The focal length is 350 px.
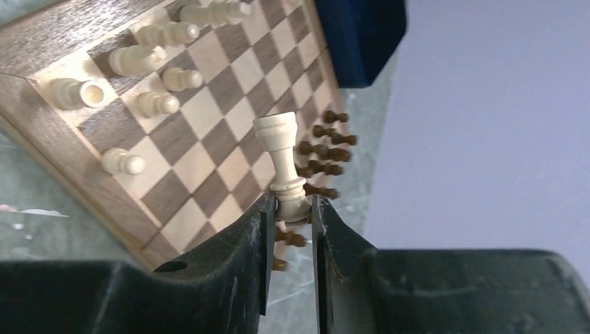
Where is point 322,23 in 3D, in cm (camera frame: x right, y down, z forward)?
(3.1, -15.9, 38.0)

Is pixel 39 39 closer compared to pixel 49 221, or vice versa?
pixel 39 39

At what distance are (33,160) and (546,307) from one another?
0.802ft

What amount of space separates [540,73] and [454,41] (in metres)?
0.155

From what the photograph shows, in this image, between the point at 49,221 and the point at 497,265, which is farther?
the point at 49,221

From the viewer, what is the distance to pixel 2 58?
0.166 m

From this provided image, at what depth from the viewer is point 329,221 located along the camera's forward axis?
0.349 feet

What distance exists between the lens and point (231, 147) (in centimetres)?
29.4

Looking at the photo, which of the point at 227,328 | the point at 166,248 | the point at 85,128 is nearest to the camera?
the point at 227,328

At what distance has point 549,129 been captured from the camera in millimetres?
510

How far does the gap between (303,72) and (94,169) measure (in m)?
0.228

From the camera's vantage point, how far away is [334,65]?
41.2cm

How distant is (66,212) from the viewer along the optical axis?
22.0cm

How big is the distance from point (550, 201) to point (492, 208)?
7.6cm

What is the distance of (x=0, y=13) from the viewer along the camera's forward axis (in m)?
0.182

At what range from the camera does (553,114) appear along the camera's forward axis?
512 mm

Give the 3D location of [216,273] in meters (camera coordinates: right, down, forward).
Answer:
(-0.014, 0.020, 0.065)

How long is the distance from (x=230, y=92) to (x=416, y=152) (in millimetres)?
423

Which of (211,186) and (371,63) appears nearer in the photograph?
(211,186)

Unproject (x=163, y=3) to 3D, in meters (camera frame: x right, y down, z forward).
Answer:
(-0.087, -0.108, 0.228)

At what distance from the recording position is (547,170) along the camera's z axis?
1.639 feet

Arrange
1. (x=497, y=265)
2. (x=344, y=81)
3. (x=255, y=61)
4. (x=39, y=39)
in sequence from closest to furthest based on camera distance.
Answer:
1. (x=497, y=265)
2. (x=39, y=39)
3. (x=255, y=61)
4. (x=344, y=81)

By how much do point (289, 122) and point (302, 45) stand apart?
252mm
